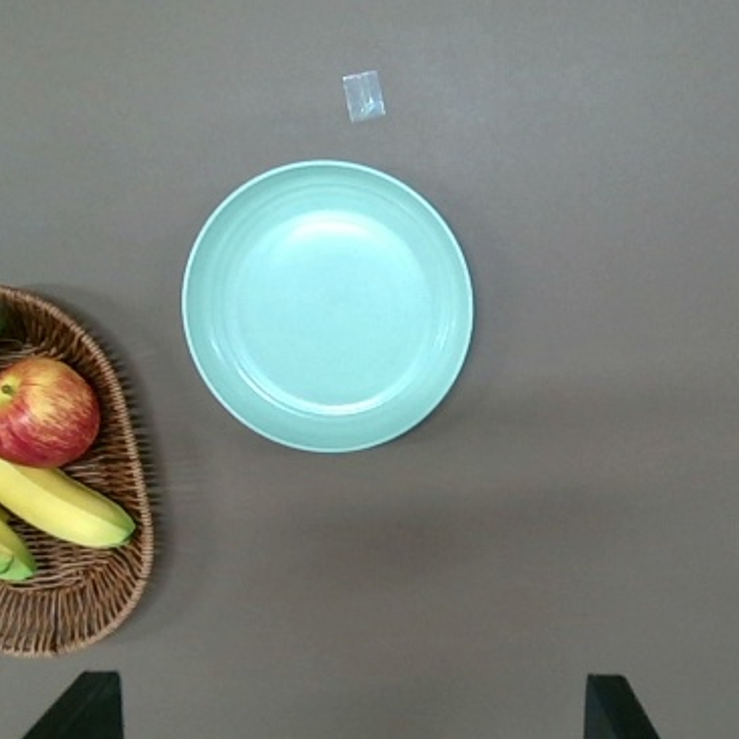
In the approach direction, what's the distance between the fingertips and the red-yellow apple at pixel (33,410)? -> around 13.5 inches
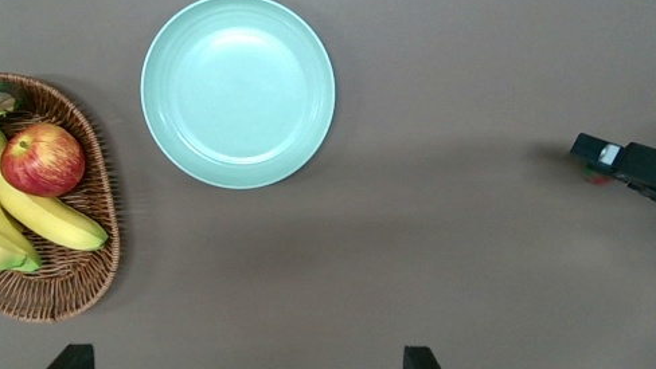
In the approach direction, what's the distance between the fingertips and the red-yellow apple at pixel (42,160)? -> around 13.5 inches
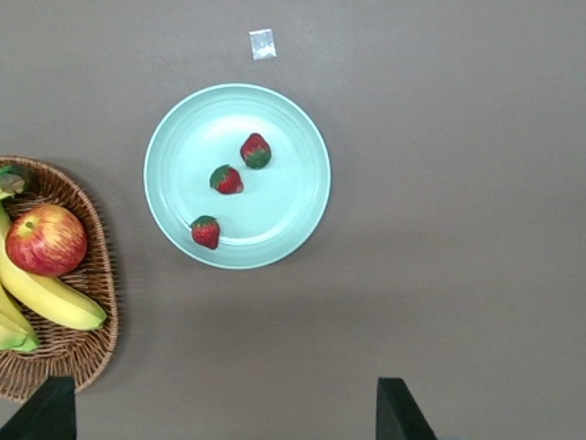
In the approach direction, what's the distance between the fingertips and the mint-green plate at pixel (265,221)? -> around 15.7 inches
